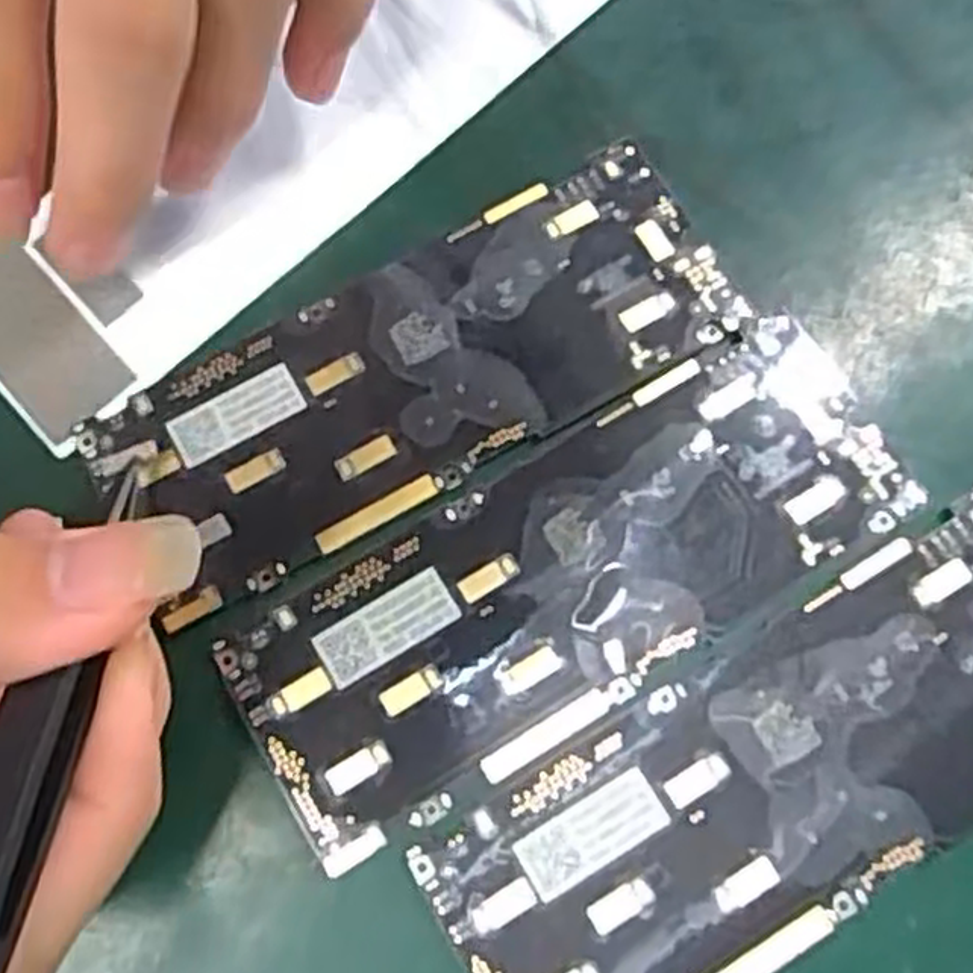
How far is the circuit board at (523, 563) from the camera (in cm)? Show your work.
Opposite edges: (268, 769), (868, 424)
Physical size ≈ 12.4 cm
Size in pixels = √((868 - 268)² + (769 - 424)²) = 692 px
Focal length ≈ 1070 px
Depth = focal length · physical size / size in pixels = 1070 · 12.4 / 692 = 19.2 cm
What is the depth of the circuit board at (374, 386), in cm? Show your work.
Opposite edges: (138, 511), (686, 226)
Physical size ≈ 11.8 cm
Size in pixels = √((686 - 138)² + (511 - 226)²) = 618 px
Depth = focal length · physical size / size in pixels = 1070 · 11.8 / 618 = 20.4 cm
